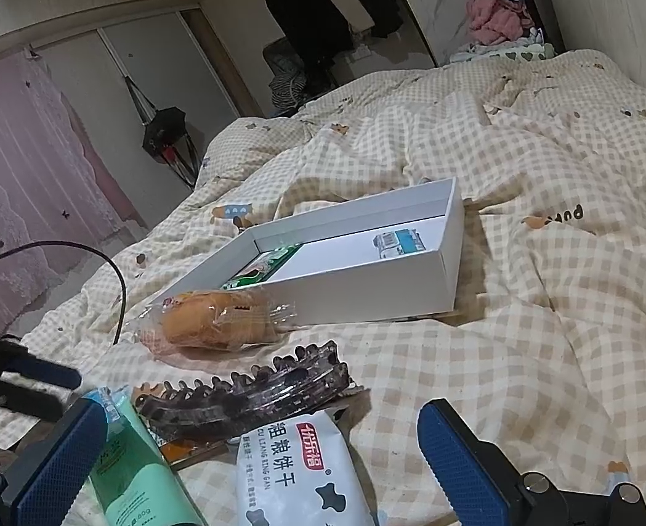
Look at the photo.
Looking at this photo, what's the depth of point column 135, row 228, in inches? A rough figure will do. 73 inches
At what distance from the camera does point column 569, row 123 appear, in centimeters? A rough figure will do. 39 centimeters
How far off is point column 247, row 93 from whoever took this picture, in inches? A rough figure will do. 114 inches
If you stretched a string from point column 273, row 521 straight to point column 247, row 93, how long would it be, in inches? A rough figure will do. 126 inches
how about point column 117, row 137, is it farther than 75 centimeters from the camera yes
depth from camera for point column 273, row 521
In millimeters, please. 111 millimeters
